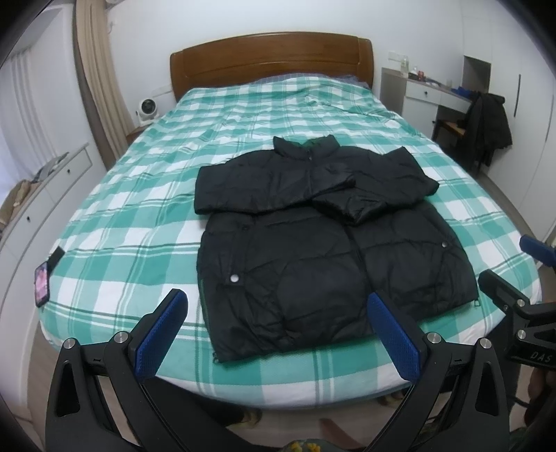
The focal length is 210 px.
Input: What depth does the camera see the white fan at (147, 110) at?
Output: around 1.59 metres
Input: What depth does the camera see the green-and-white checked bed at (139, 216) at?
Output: around 0.49 metres
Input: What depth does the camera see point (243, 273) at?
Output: around 0.32 metres
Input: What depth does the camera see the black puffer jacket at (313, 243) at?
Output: around 0.33 metres
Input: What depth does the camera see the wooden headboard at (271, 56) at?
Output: around 1.37 metres
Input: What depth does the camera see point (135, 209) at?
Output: around 0.52 metres
